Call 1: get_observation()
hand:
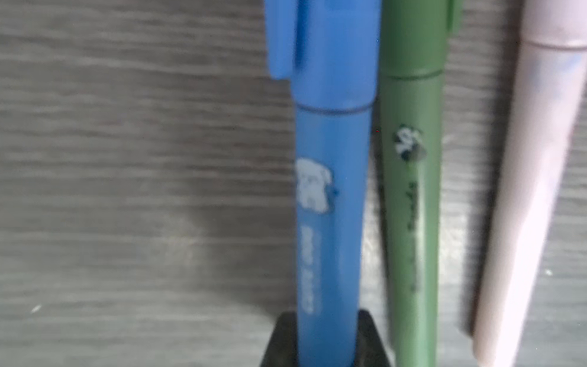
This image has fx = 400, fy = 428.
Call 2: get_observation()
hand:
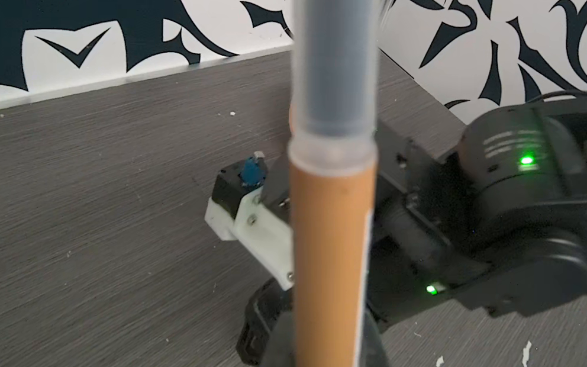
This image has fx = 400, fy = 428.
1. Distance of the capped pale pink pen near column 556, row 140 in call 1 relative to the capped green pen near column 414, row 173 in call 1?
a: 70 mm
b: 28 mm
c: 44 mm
b
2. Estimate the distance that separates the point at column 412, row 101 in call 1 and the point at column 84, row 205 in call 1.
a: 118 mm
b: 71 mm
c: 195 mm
b
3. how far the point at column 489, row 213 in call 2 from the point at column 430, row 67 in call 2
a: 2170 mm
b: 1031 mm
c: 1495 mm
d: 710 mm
d
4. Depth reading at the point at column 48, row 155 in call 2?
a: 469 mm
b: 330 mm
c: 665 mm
a
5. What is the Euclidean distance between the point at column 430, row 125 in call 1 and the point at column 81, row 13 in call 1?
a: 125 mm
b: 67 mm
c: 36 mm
b
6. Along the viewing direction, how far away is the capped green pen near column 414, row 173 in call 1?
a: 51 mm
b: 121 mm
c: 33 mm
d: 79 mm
d
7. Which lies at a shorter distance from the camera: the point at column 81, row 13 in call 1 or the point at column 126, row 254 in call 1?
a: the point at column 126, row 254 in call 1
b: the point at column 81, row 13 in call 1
b
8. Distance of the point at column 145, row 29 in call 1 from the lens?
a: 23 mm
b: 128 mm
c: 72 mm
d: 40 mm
c
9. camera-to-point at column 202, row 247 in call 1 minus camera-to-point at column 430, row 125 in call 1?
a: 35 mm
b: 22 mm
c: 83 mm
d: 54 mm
b
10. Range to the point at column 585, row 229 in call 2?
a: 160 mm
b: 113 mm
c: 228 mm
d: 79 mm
a
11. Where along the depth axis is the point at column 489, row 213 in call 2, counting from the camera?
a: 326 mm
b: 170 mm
b
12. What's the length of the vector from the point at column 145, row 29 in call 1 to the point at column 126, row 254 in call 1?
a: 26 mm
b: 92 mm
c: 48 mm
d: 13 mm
c
